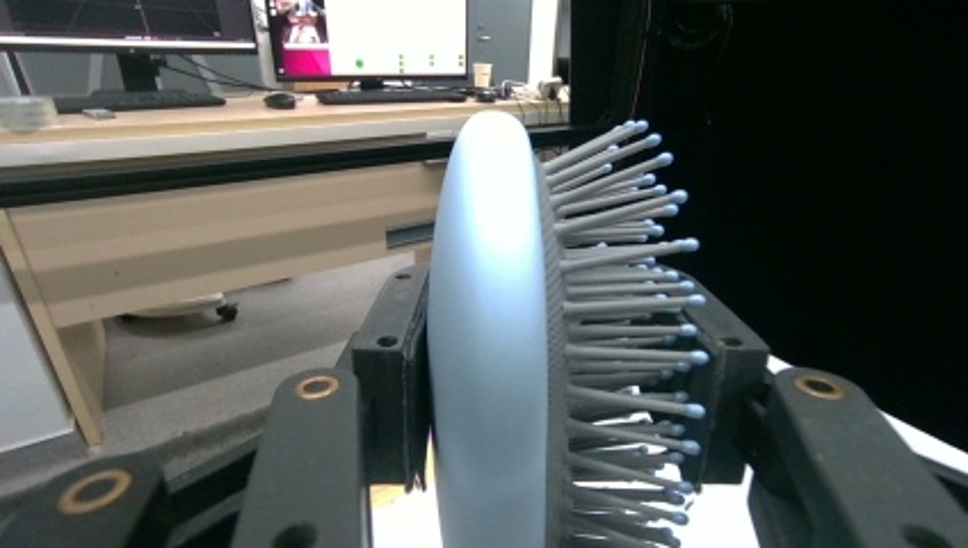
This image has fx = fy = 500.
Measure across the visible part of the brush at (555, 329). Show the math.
Actual span ≈ 4.6 cm
Opposite edges: (428, 329), (695, 329)
Span in pixels = 695 - 428 = 267 px
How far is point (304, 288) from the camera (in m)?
1.952
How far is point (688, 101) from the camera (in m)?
1.308
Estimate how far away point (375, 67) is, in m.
1.531
